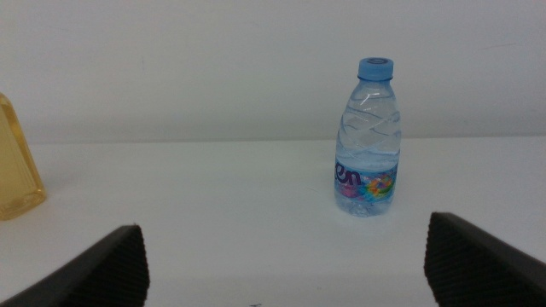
To aim at the blue cap @ (376, 66), where should the TCP go, across and up or down, in centimeters? Number only. Positive means right and down.
8.9, -2.6
How far does the hand need to go straight ahead to be even with the blue cap @ (376, 66), in centimeters? Number only.
26.3
How far laterally do the gripper fingers have to travel to be aligned with the yellow bottle @ (21, 187), in centimeters? Number only. Positive means right.
-30.0
What is the forward (approach-axis) distance from the jaw tips to the yellow bottle @ (21, 187), in centimeters? Number only.
30.8
